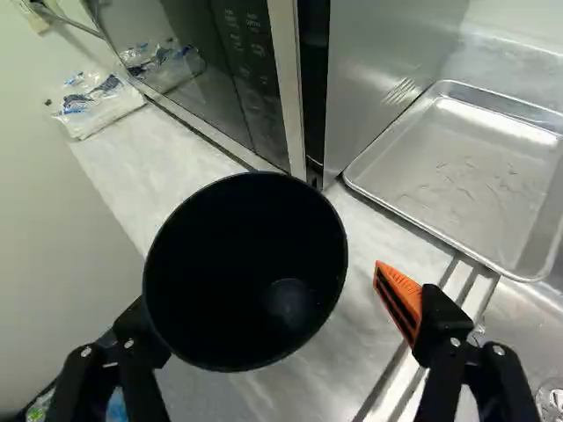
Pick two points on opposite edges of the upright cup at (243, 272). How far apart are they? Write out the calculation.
True size ≈ 8.9 cm
Edges: (168, 348), (322, 194)
Size in the image = √((322 - 168)² + (348 - 194)²) = 218 px
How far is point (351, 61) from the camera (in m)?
0.159
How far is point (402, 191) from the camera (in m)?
0.276
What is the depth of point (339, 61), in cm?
14.9
